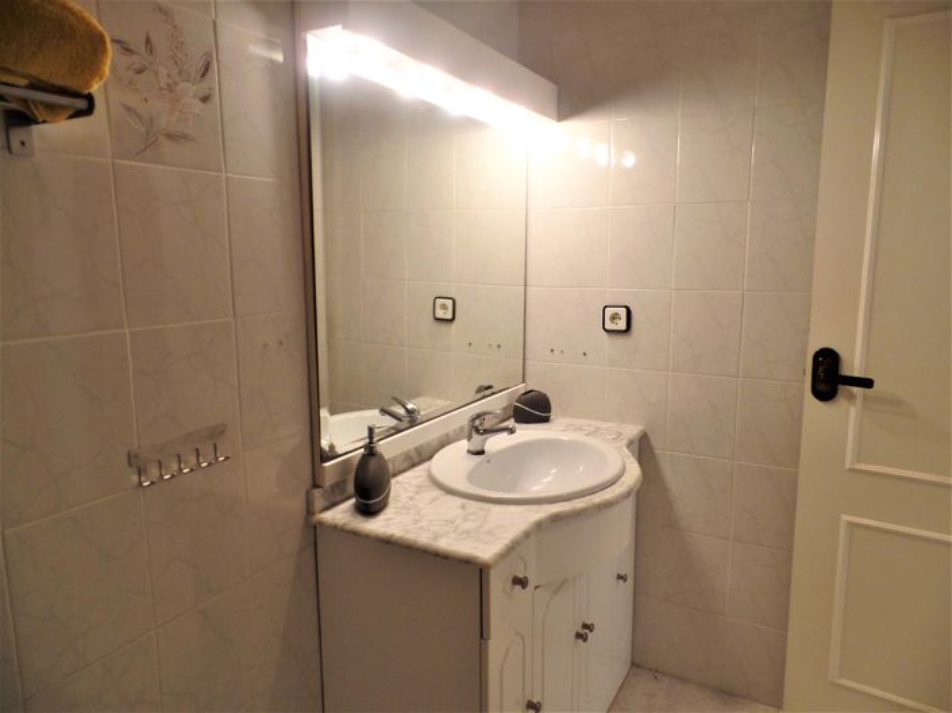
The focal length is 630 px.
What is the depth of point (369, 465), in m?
1.323
